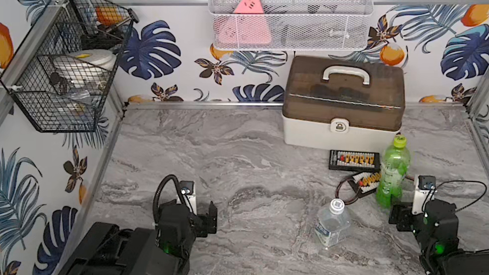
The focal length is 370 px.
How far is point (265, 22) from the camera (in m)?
0.939
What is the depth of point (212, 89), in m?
1.247
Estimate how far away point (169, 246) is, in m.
0.750
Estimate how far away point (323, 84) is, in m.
1.022
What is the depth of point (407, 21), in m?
1.035
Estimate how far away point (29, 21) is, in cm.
82.3
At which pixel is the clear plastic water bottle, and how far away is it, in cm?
(330, 227), 82.0 cm
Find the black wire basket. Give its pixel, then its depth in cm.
(60, 80), 83.7 cm
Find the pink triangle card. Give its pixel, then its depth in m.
(247, 26), 0.891 m
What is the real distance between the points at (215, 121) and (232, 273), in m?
0.510
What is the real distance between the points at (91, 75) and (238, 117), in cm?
47.9
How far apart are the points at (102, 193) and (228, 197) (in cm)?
34.9
